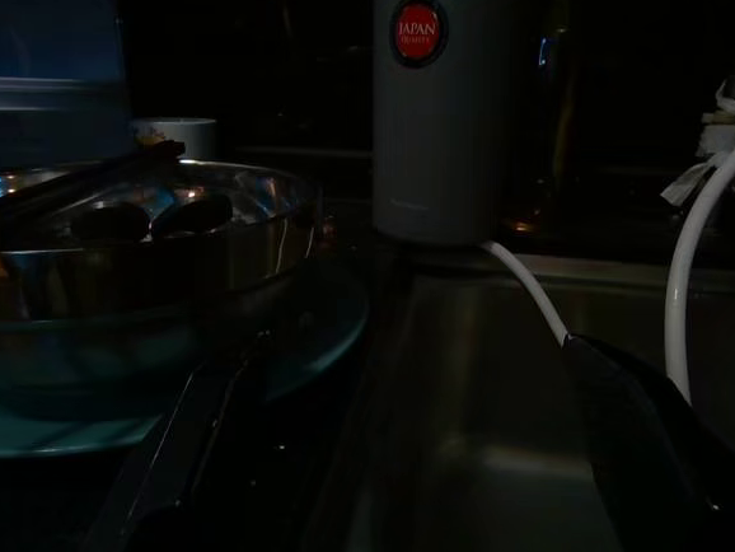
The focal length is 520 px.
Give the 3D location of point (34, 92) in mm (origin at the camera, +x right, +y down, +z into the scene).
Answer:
(-261, -145, 405)

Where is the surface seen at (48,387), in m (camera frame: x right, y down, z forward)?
(-0.106, 0.037, 0.173)

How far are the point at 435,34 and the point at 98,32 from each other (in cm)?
35.3

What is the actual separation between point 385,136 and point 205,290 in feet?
0.91

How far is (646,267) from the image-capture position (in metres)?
0.44

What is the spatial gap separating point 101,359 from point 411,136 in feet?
0.95

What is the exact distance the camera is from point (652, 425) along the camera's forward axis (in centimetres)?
7.7

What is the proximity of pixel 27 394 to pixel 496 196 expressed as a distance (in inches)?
14.03

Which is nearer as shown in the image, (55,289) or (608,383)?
(608,383)

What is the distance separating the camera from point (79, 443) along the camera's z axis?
15.3 centimetres

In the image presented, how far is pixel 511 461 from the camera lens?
0.48 m

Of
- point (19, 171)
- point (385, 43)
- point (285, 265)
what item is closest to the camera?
point (285, 265)

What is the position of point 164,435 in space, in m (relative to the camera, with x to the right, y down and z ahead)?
(-0.029, 0.023, 0.074)

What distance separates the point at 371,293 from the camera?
0.33m

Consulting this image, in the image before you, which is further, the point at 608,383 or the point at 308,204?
the point at 308,204

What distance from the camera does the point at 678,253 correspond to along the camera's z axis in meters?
0.31

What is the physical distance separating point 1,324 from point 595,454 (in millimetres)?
161

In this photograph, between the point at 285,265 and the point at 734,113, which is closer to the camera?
the point at 285,265

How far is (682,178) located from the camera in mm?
446

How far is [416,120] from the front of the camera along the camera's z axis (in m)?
0.39

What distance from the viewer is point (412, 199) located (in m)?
0.41

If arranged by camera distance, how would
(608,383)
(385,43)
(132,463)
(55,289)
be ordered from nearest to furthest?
1. (132,463)
2. (608,383)
3. (55,289)
4. (385,43)

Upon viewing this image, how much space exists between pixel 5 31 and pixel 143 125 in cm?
15.4
